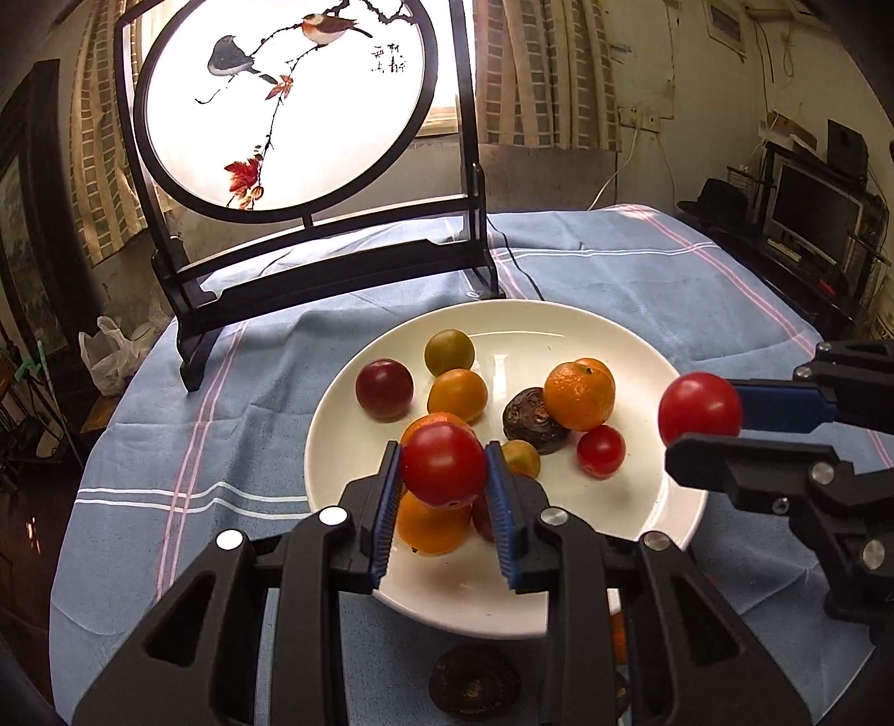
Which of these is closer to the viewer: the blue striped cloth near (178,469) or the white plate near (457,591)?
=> white plate
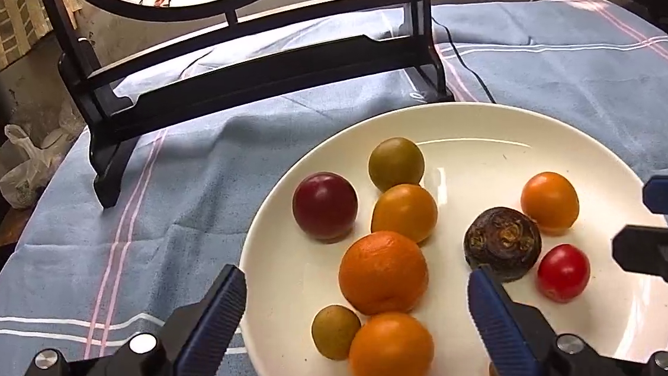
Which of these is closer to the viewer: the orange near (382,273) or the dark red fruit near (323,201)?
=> orange
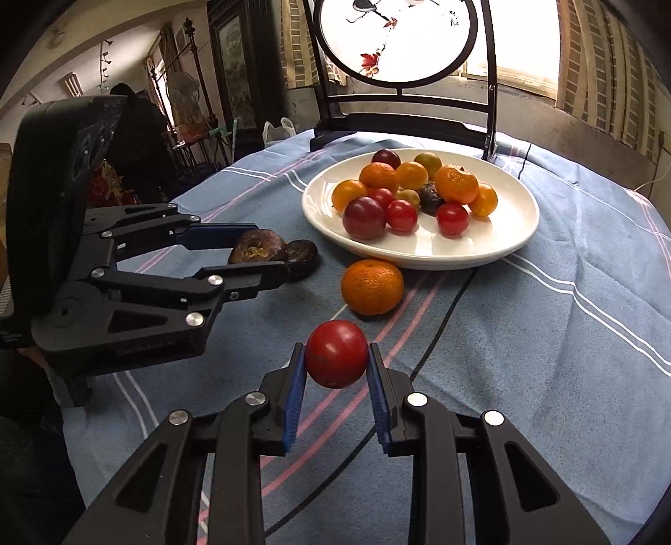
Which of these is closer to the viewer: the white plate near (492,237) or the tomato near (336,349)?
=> tomato
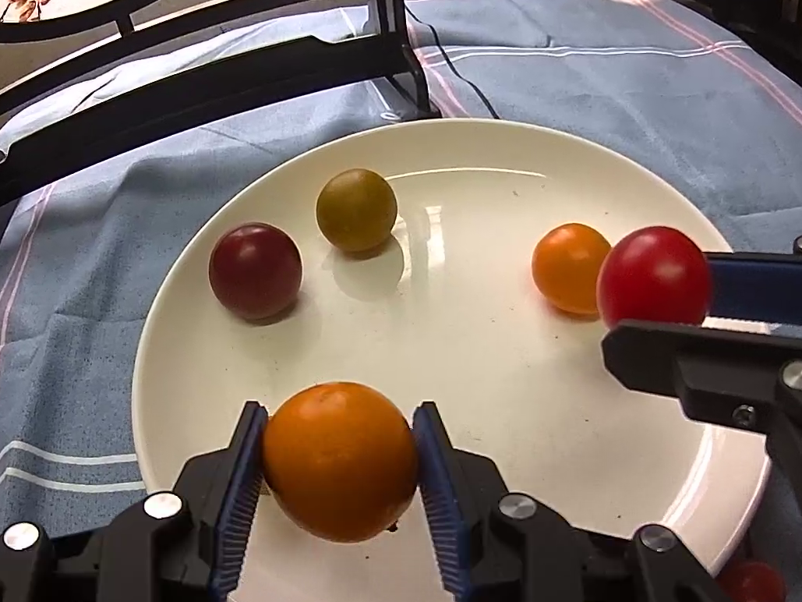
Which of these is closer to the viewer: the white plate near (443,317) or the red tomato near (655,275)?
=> red tomato
